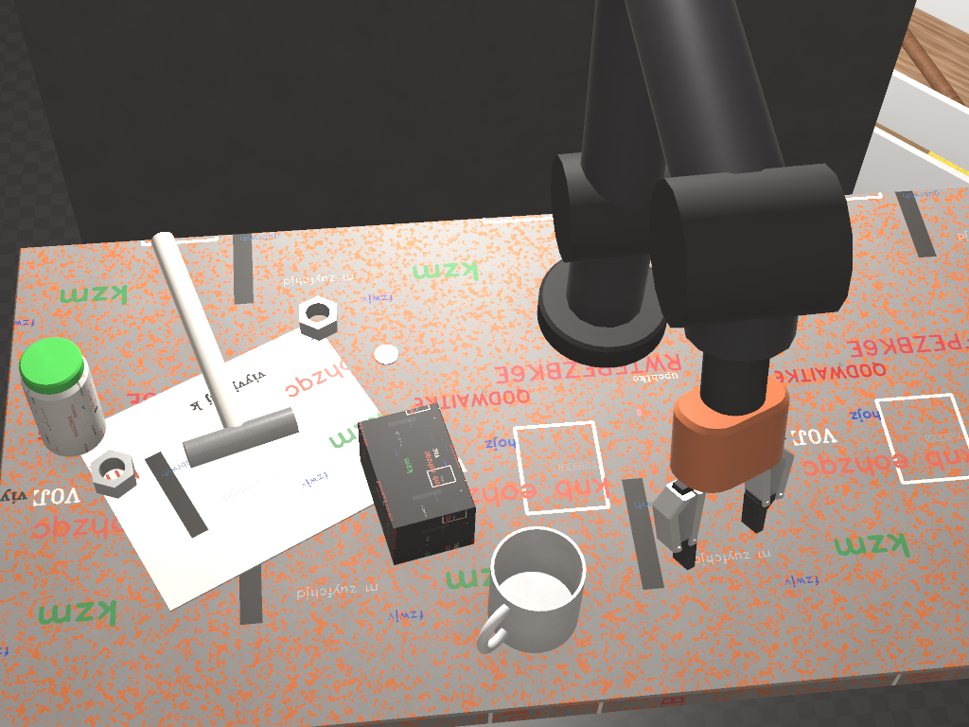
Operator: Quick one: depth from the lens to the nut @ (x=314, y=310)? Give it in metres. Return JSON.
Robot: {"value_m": 1.59}
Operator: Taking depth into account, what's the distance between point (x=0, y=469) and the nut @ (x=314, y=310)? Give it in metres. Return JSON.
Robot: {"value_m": 0.35}
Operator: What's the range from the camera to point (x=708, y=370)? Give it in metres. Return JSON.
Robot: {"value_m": 1.10}
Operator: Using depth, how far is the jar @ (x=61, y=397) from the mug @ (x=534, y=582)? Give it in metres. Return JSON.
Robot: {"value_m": 0.47}
